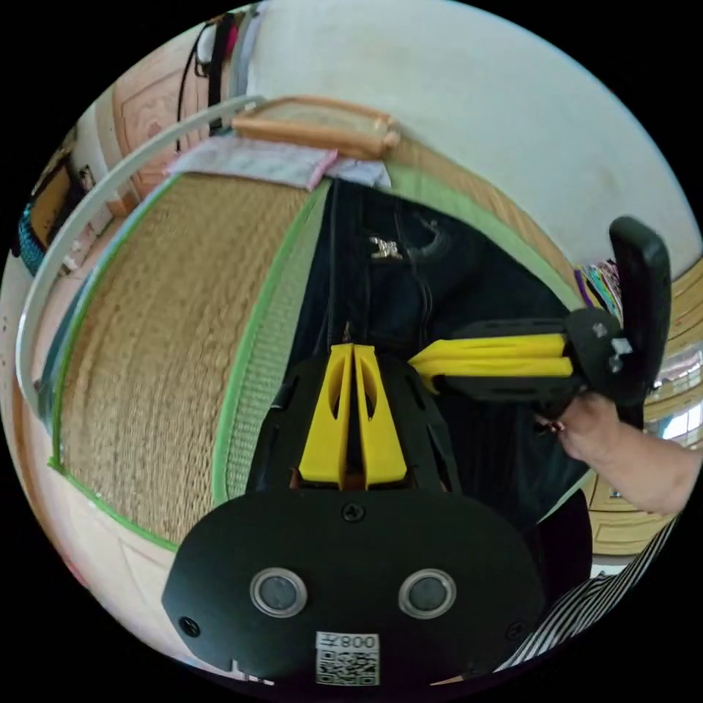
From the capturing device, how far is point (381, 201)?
0.789 feet

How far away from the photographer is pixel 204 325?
15.7 centimetres

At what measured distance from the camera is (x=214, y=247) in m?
0.176

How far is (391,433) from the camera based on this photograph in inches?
2.96

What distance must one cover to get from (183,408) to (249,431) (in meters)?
0.064

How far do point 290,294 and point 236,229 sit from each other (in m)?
0.118

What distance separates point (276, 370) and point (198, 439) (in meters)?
0.092

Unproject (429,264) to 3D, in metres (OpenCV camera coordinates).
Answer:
(0.092, -0.116, 0.229)

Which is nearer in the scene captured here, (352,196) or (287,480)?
(287,480)

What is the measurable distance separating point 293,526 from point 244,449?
12.5 centimetres

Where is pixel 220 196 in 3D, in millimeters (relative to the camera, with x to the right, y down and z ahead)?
(-186, -223, 191)

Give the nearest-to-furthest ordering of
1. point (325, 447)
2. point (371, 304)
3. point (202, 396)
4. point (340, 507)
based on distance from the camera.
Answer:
point (340, 507), point (325, 447), point (202, 396), point (371, 304)

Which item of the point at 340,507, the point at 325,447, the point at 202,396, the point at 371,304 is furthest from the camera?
the point at 371,304

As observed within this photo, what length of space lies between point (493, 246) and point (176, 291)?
491 millimetres

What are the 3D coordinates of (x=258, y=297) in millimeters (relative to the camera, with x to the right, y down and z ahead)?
(-93, -58, 177)

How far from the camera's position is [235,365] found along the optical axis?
0.515 feet

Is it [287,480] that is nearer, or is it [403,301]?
[287,480]

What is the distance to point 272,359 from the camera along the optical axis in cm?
16.7

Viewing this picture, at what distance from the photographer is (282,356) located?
0.170m

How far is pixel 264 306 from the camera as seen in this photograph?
177 millimetres

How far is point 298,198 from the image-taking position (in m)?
0.222

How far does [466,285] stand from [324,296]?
0.187 m

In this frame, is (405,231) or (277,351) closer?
(277,351)
